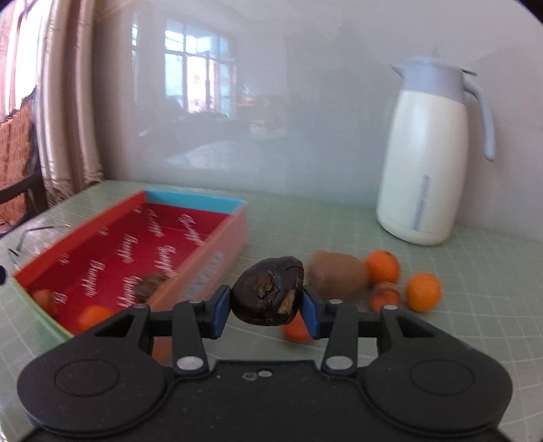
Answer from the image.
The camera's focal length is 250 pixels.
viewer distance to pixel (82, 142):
0.557m.
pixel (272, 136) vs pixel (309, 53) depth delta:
0.097m.
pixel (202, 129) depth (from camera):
0.513m.
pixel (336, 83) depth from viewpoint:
0.383m.
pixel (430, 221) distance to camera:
0.298m.
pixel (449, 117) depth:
0.239m.
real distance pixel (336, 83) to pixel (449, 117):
0.215m.
